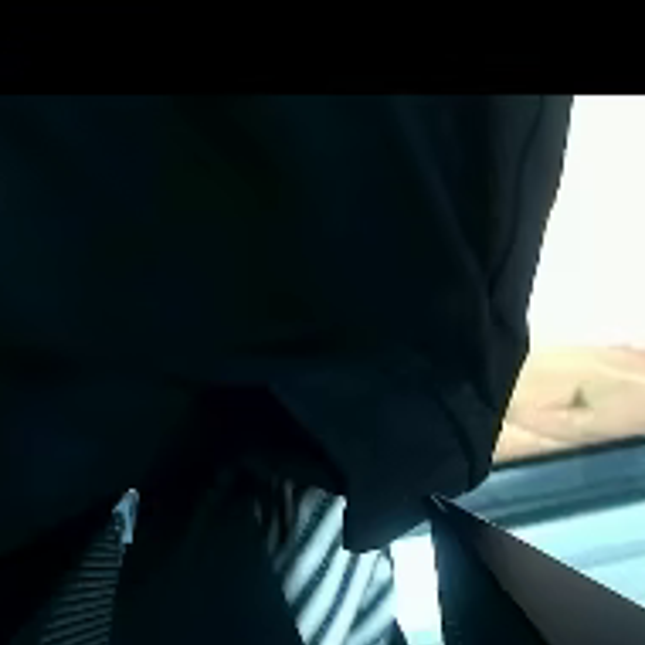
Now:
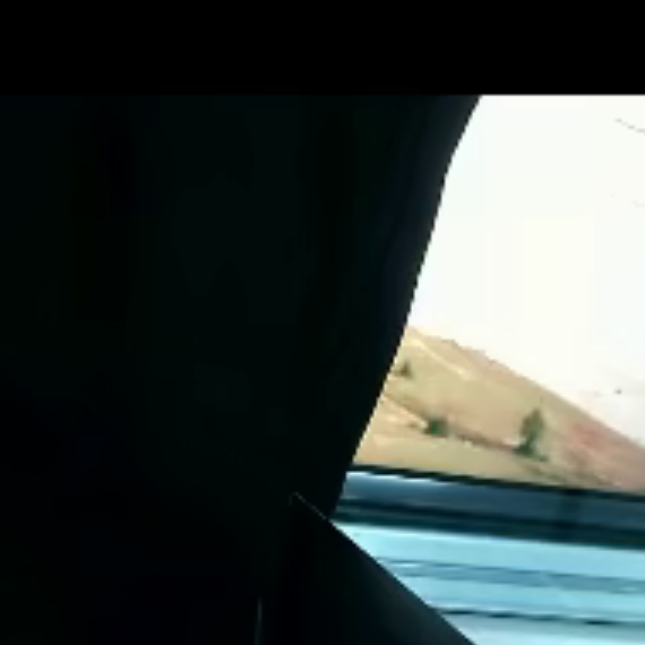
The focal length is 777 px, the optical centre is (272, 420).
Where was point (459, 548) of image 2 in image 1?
[636, 521]
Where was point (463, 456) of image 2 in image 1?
[617, 418]
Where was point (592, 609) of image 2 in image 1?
out of view
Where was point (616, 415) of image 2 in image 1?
out of view
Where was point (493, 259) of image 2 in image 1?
[605, 174]
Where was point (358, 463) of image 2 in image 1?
[494, 464]
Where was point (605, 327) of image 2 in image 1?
out of view
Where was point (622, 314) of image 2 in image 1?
out of view
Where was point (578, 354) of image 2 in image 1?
out of view
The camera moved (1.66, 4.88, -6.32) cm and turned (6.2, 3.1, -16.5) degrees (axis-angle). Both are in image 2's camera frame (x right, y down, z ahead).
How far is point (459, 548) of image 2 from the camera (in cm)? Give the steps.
Match in image 1: (636, 521)
Lens distortion: small
Corrected for the turn = (636, 521) rotated by (-6.2, -3.1, 16.5) degrees = (540, 698)
Parallax in y = 698 - 548 = 150 px
Pixels from centre = 698 - 420 = 278 px
Depth = (focal length * move down - pixels from centre * move ahead) / parallax = (777 * 4.88 - 278 * (-6.32)) / 150 = (3791.76 - (-1756.96)) / 150 = 5548.72 / 150 = 37.0 cm
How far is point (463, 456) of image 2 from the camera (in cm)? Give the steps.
Match in image 1: (617, 418)
Lens distortion: small
Corrected for the turn = (617, 418) rotated by (-6.2, -3.1, 16.5) degrees = (547, 592)
Parallax in y = 592 - 456 = 136 px
Pixels from centre = 592 - 420 = 172 px
Depth = (focal length * move down - pixels from centre * move ahead) / parallax = (777 * 4.88 - 172 * (-6.32)) / 136 = (3791.76 - (-1087.04)) / 136 = 4878.8 / 136 = 35.9 cm
